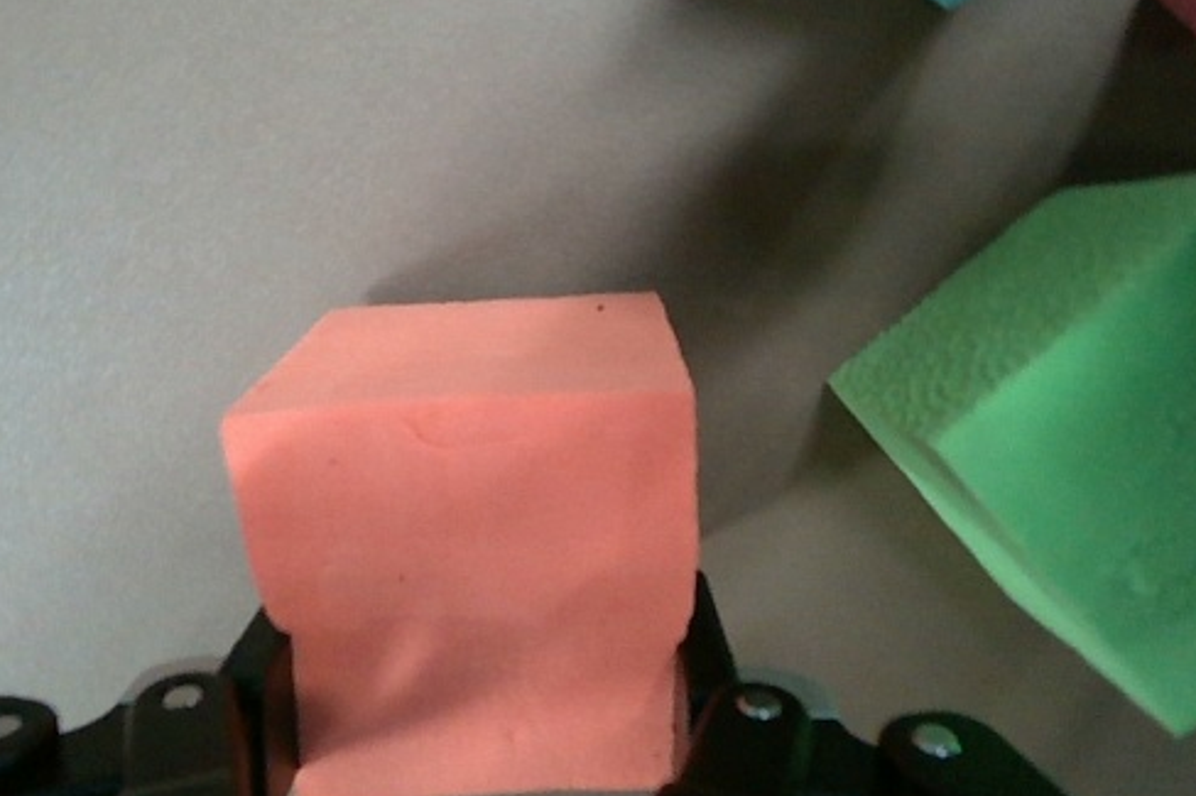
How far should the jaws open to grab the pink block at [461, 476]? Measure in millimetres. Reply in plain English.
Answer:
58 mm wide.
